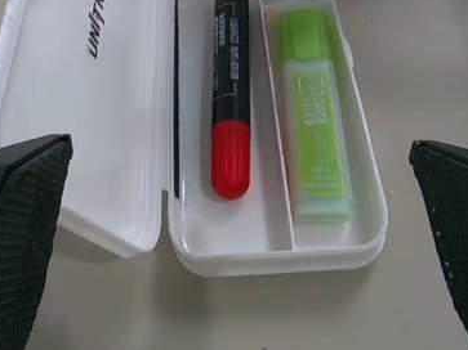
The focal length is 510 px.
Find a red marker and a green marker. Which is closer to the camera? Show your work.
Red marker: at (231, 67), depth: about 24.1 cm
Green marker: at (317, 156), depth: about 21.4 cm
Depths: 21.4 < 24.1
Closer: green marker
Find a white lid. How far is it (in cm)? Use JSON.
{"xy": [74, 72], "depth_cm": 18.8}
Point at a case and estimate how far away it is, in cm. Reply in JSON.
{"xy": [102, 54], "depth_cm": 21.2}
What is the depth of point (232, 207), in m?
0.215
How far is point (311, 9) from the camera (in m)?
0.259
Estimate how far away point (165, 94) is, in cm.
24.5
